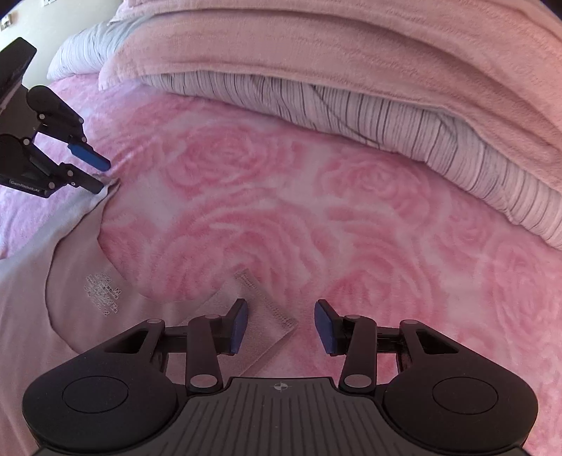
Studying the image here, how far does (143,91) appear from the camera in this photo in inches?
14.06

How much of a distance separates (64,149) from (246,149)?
0.285m

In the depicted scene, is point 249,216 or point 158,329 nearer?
point 158,329

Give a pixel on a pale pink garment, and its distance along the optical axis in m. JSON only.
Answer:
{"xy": [70, 266], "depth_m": 0.173}

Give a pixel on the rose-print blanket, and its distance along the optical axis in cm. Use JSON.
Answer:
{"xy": [281, 196], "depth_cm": 21.7}

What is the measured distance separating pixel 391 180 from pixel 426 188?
0.131ft

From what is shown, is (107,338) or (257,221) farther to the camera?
(257,221)

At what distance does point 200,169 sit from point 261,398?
22.3 centimetres

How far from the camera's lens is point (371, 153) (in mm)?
250

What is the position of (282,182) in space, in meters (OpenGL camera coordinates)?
(0.008, 0.048, -0.226)

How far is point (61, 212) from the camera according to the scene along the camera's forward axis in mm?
208

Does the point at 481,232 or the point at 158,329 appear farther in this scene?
the point at 481,232

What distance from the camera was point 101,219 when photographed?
0.666 feet

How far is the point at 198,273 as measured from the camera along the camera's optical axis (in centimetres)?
17.6

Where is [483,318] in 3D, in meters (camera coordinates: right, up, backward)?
(0.168, -0.065, -0.149)

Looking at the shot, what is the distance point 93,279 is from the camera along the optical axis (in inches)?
6.64

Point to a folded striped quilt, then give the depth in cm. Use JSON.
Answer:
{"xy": [386, 115], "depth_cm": 20.2}

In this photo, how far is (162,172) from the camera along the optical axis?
235 mm

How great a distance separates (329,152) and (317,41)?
0.373ft

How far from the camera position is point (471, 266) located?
175 mm
